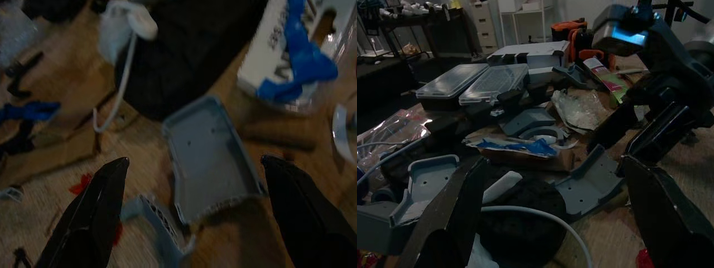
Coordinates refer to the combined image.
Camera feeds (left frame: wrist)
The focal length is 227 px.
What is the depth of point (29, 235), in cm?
20.6
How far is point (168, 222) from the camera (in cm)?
13.4
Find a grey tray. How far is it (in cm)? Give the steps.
Position in the image: (209, 156)
Edges: (172, 169), (242, 142)
Span in pixels = √((242 - 172)² + (169 - 142)²) = 75 px
Physical span ≈ 4.8 cm
Depth = focal length · physical span / span in pixels = 227 · 4.8 / 75 = 14.5 cm
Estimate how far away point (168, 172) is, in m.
0.170
